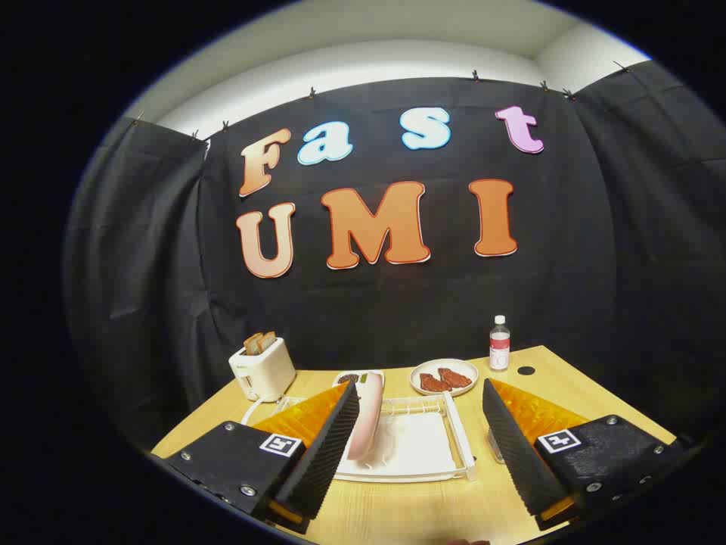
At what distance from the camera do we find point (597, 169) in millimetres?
551

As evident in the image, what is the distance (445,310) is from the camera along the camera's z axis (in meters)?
0.755

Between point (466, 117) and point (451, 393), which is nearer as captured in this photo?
point (451, 393)

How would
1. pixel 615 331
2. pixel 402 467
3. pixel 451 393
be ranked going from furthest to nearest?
pixel 615 331, pixel 451 393, pixel 402 467

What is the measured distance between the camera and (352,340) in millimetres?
823

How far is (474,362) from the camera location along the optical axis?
644 millimetres

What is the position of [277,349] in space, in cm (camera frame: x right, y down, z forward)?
(-25.2, 24.1, 64.8)

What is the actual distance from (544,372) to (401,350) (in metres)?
0.467

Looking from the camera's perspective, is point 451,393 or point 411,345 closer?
point 451,393

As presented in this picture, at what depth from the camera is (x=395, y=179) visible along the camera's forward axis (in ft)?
2.490

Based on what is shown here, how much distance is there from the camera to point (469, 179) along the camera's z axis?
0.713m

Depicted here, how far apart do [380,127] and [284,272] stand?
0.681 m

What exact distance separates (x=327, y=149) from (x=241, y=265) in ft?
1.910

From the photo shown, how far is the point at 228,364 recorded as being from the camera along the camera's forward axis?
2.818ft

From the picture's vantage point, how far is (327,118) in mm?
790

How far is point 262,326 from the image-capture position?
89.8 centimetres

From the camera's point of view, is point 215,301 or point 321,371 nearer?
point 321,371

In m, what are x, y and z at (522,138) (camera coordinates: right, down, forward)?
(0.552, -0.594, 0.651)

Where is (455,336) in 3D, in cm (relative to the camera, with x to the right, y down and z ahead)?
(30.0, 24.4, 75.2)

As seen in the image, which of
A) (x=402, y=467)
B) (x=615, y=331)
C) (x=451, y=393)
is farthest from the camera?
(x=615, y=331)

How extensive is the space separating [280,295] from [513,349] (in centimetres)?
86.3

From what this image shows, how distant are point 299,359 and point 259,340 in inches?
12.03

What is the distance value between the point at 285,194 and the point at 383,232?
399mm
